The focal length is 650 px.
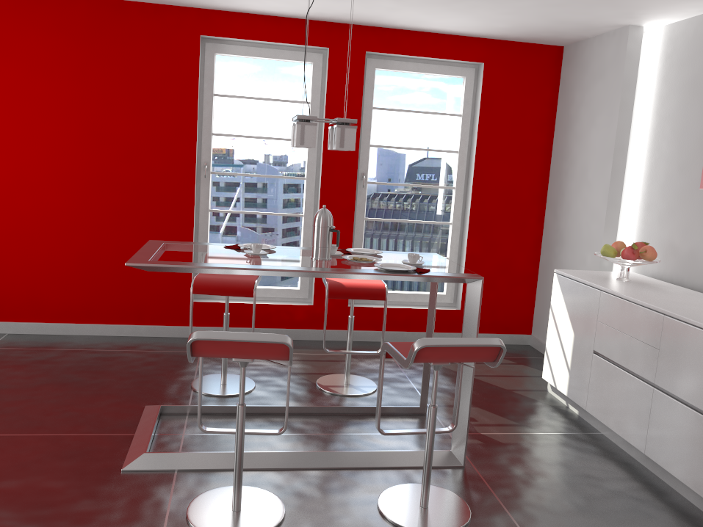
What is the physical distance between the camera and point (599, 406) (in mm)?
3913

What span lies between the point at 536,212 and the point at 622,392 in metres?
2.32

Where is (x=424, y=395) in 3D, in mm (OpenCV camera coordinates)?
(449, 818, 4034)

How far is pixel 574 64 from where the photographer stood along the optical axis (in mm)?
5294

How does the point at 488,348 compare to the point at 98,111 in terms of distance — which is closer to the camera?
the point at 488,348

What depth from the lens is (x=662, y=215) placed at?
446cm

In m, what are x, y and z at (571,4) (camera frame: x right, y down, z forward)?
(1.40, -1.64, 4.11)

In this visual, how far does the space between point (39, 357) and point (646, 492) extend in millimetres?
3929

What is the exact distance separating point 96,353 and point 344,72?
9.47 feet

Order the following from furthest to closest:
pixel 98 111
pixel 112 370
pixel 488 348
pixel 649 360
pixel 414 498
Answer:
pixel 98 111
pixel 112 370
pixel 649 360
pixel 414 498
pixel 488 348

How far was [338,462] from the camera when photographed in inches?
129

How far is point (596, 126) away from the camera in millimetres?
4932

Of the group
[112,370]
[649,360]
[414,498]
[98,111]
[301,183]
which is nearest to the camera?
[414,498]

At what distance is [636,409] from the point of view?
3.55 m

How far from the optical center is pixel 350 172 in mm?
5357

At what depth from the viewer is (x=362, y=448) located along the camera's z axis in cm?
351

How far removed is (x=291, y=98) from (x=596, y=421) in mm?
3315

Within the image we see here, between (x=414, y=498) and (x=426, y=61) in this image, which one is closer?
(x=414, y=498)

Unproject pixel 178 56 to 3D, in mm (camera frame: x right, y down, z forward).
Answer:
(-1334, -1597, 4985)

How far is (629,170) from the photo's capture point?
4851mm

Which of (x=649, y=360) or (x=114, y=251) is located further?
(x=114, y=251)

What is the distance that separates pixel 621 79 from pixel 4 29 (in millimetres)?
4492

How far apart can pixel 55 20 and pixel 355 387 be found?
3.48 m
